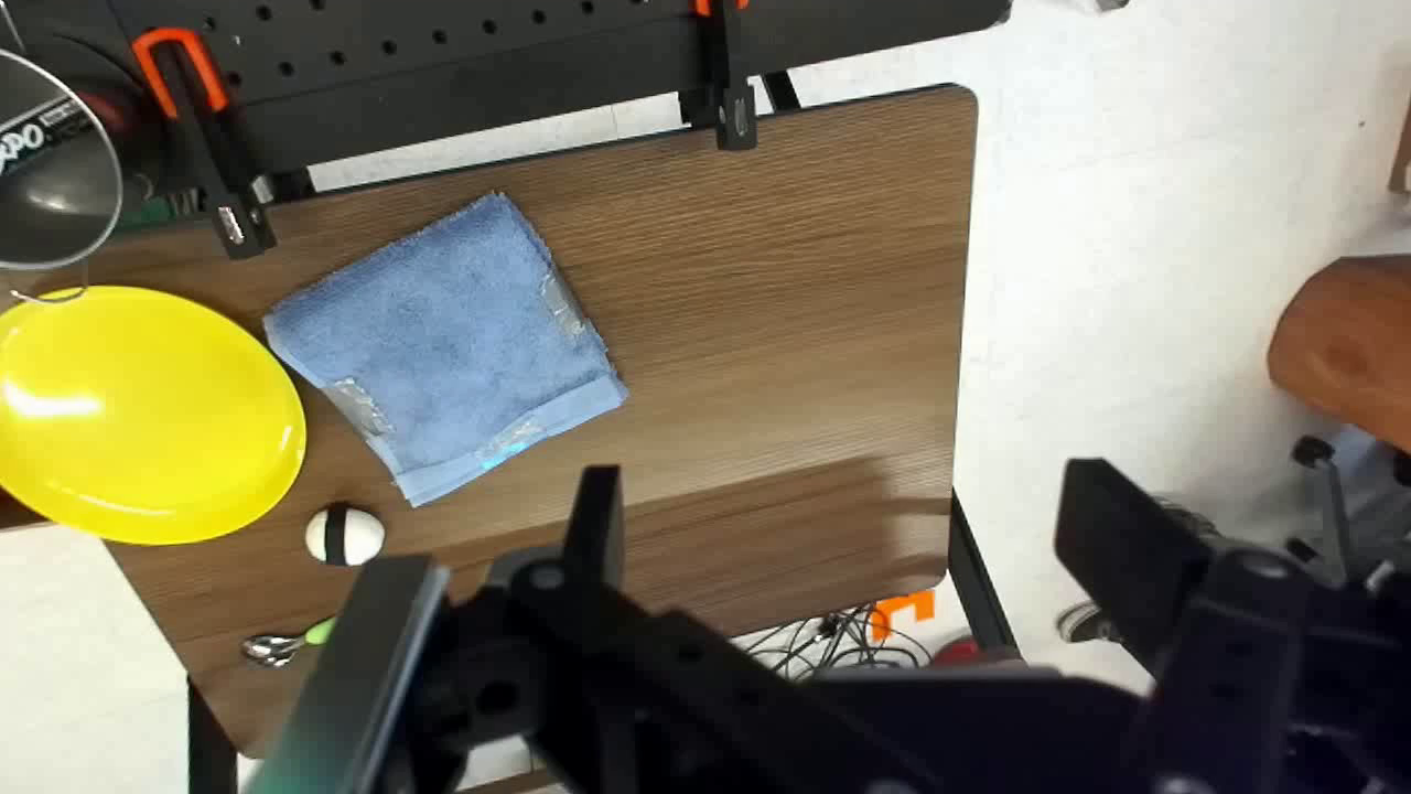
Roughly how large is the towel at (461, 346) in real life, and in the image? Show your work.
True size ≈ 15.9 cm
Edges: (339, 408), (570, 291)
Apparent size = sqrt((570 - 339)^2 + (408 - 291)^2) = 259 px
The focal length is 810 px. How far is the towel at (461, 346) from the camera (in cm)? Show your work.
Depth = focal length * true size / apparent size = 810 * 15.9 / 259 = 49.7 cm
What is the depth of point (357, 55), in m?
0.406
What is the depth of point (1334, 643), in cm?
11.1
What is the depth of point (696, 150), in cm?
49.3
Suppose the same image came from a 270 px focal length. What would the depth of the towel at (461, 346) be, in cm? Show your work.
Depth = focal length * true size / apparent size = 270 * 15.9 / 259 = 16.6 cm
